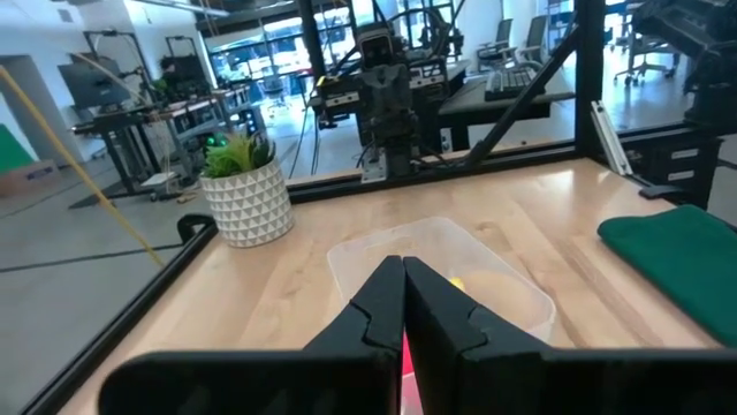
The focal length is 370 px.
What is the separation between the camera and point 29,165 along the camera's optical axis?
4.473 meters

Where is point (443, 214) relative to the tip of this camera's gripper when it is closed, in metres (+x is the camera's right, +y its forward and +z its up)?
(0.104, 0.478, 0.013)

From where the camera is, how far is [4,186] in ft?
13.907

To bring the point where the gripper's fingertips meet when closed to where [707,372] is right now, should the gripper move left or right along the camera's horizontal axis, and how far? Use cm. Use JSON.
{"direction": "right", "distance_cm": 2.2}

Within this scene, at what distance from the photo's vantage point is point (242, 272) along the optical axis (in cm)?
53.6

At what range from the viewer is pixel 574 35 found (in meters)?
0.621

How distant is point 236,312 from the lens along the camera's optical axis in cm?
44.7

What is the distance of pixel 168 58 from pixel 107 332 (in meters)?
4.313

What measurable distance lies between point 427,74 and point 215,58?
459.3 centimetres

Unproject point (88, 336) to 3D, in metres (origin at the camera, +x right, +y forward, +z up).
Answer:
(-1.398, 1.819, -0.615)

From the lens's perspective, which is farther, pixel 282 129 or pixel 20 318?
pixel 282 129

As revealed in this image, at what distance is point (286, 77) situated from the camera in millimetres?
4383

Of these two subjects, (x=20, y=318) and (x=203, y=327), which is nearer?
(x=203, y=327)

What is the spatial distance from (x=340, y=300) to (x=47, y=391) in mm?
295

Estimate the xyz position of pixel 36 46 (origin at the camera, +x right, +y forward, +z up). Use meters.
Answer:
(-3.364, 3.710, 1.649)

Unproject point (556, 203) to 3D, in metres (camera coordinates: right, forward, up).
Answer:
(0.274, 0.550, 0.011)

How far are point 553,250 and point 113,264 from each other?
2.871 m

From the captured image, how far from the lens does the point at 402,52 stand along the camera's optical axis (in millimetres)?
546

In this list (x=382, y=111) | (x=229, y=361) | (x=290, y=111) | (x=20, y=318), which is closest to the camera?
(x=229, y=361)

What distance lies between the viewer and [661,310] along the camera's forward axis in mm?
329

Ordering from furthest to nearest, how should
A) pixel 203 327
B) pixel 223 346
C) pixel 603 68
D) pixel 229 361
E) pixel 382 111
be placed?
pixel 603 68, pixel 382 111, pixel 203 327, pixel 223 346, pixel 229 361

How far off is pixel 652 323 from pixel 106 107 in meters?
4.331

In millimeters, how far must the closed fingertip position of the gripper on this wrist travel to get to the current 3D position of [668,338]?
314

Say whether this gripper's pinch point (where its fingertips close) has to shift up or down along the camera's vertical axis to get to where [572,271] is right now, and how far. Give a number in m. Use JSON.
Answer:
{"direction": "down", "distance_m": 0.046}

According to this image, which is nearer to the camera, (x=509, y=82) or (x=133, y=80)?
(x=509, y=82)

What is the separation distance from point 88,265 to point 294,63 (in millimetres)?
2923

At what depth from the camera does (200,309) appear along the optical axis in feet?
1.538
